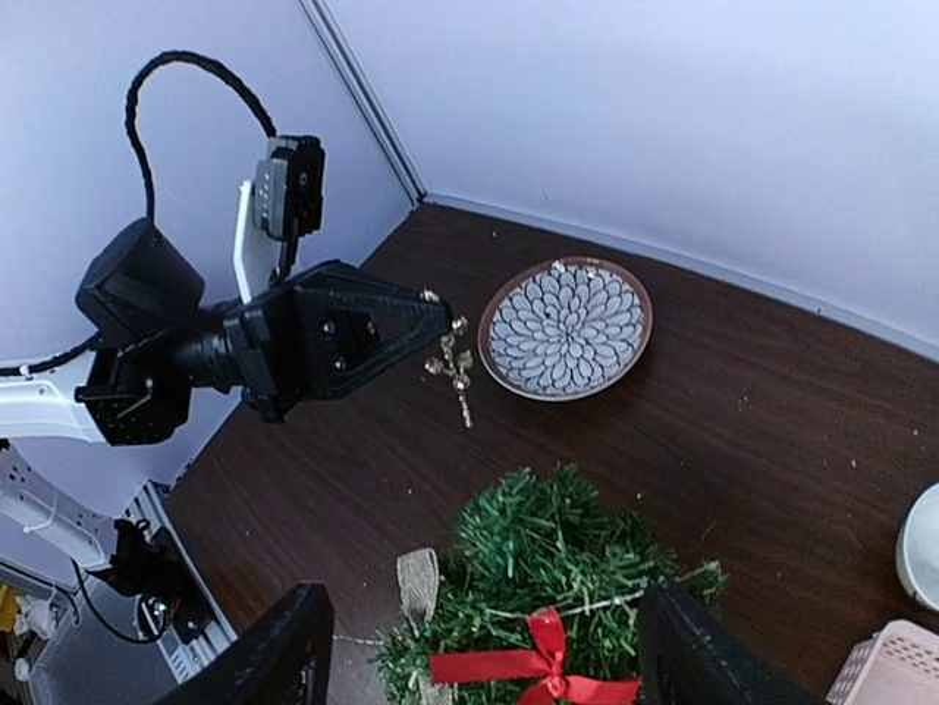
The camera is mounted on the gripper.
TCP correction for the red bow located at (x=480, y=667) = left by 0 millimeters / down by 99 millimeters
